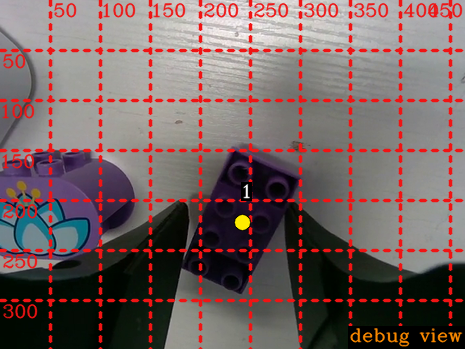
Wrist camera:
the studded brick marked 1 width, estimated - 3.1cm.
